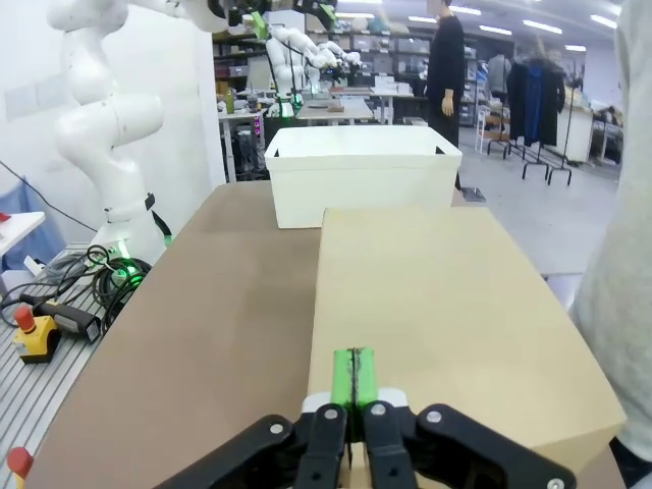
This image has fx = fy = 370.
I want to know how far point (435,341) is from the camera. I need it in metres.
That's 0.26 m.
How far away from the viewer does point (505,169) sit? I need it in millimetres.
Estimated at 3949 mm.
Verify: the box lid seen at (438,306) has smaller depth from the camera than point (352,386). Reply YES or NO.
NO.
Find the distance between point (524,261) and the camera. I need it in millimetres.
341 mm or so.
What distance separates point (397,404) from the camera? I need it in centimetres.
It's roughly 11 cm from the lens.
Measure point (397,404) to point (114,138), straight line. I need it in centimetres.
Somewhere around 75 cm.
